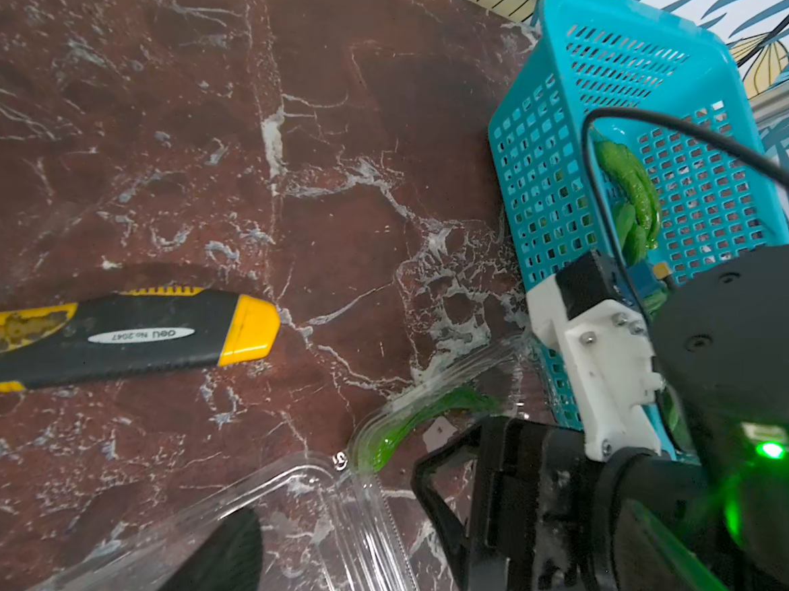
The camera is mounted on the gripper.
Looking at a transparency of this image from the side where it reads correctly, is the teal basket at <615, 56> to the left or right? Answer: Right
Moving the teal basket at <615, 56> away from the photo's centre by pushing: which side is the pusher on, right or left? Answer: Left
